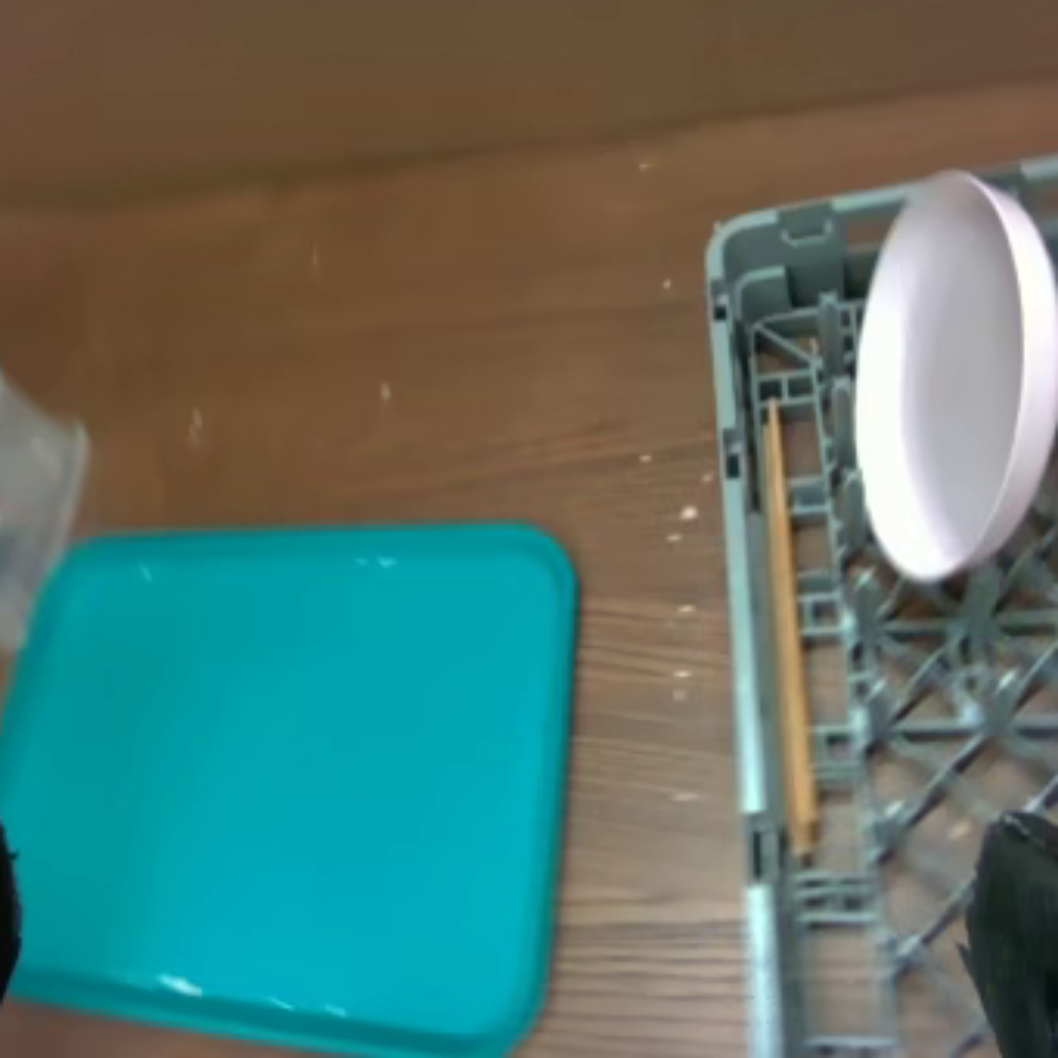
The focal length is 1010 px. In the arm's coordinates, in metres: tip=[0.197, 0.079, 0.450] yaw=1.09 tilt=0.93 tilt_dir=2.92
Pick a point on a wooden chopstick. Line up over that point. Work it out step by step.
Wooden chopstick: pixel (798, 767)
Where the gripper would land: (789, 963)
Offset right in the image ≈ 0.014 m
Offset up in the image ≈ 0.088 m
Image right, in the arm's axes = (cos(yaw), sin(yaw)) = (cos(1.09), sin(1.09)) = (0.462, 0.887)
Image up, in the arm's axes = (-sin(yaw), cos(yaw)) = (-0.887, 0.462)
Move = offset right × image right + offset up × image up = 0.014 × (0.462, 0.887) + 0.088 × (-0.887, 0.462) = (-0.072, 0.053) m
Goal = tip + move = (0.197, 0.079) + (-0.072, 0.053) = (0.125, 0.132) m
Distance to move = √((-0.072)² + 0.053²) = 0.089 m
Lined up before moving (within 0.02 m)? 0.089 ≥ 0.02, so no
